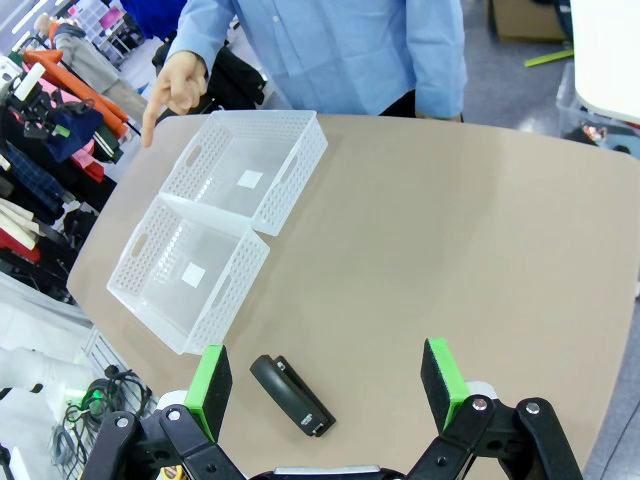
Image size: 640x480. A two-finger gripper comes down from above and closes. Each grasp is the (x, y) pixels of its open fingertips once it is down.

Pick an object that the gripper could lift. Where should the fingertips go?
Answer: [[280, 424], [307, 365]]

